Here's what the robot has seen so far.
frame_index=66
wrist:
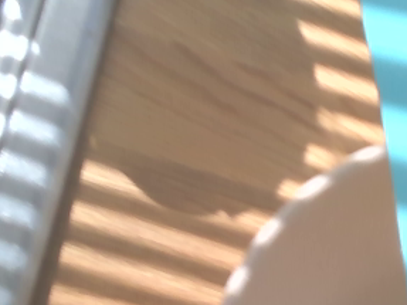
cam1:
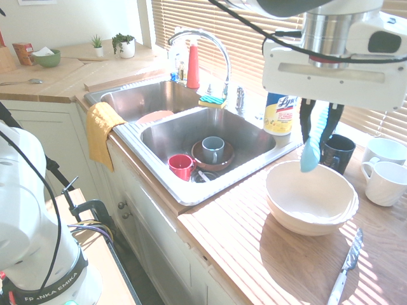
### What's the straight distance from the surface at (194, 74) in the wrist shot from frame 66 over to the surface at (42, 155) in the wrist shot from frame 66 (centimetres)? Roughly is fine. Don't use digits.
eight centimetres

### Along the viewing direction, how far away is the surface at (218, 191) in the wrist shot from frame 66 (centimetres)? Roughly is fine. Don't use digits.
forty centimetres

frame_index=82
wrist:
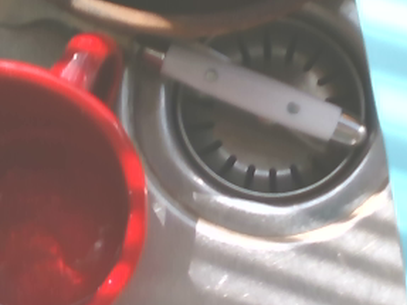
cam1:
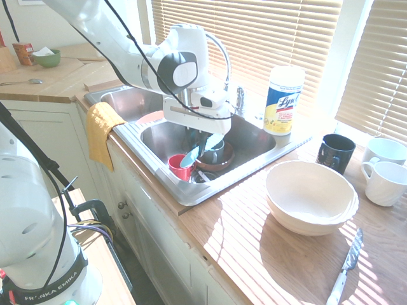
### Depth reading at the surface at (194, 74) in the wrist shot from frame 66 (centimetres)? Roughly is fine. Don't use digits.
forty-one centimetres

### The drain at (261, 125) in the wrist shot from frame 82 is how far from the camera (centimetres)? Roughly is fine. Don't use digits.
thirty-six centimetres

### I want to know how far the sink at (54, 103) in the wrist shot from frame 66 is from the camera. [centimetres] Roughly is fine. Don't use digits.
forty centimetres

